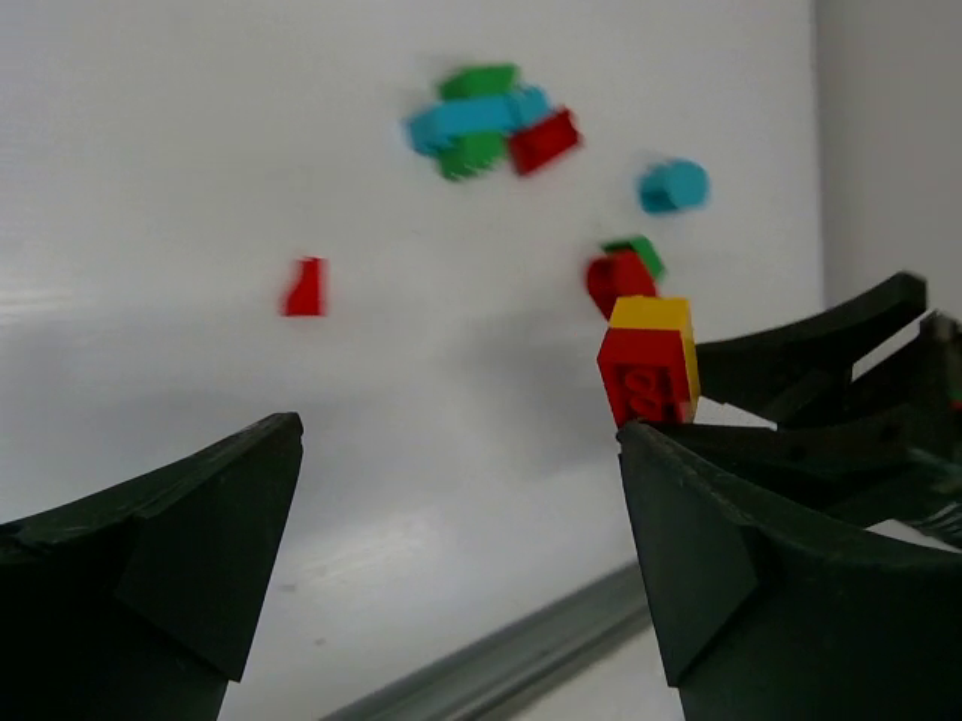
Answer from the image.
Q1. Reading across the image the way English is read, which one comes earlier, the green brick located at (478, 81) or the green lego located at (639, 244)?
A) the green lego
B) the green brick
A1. B) the green brick

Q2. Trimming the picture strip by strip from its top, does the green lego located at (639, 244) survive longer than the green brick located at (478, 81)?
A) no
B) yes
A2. B) yes

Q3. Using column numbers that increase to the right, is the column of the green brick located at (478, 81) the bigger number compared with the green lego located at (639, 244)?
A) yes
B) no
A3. B) no

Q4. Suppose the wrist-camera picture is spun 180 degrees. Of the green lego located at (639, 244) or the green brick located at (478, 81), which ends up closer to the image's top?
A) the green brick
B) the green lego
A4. B) the green lego

